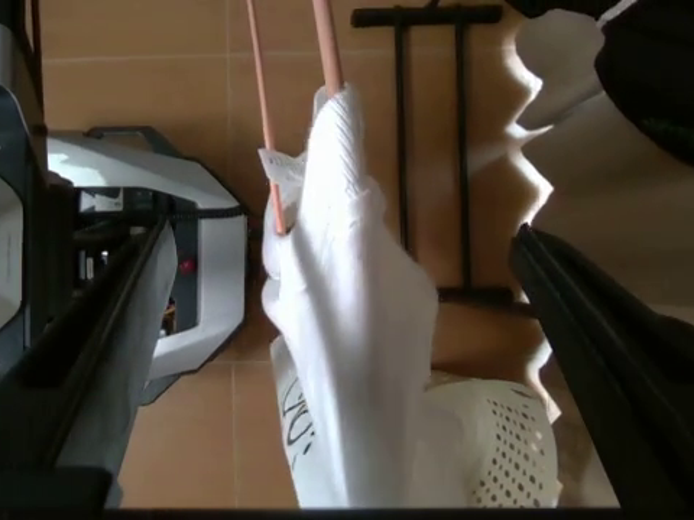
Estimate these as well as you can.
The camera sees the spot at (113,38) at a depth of 47.2 in.
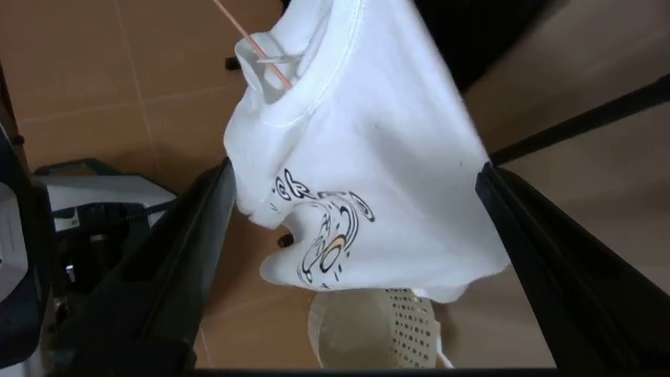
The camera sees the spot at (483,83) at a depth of 32.0 in.
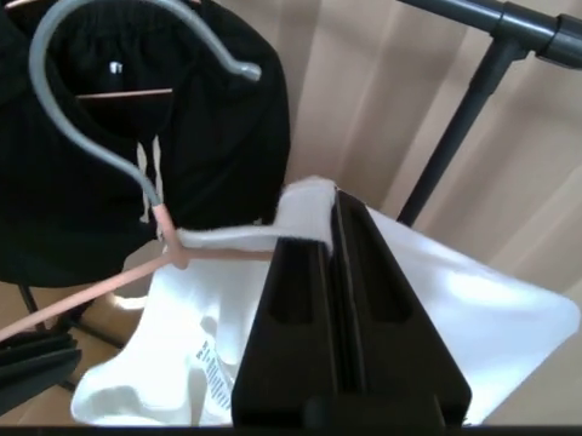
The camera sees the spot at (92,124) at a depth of 18.0 in.
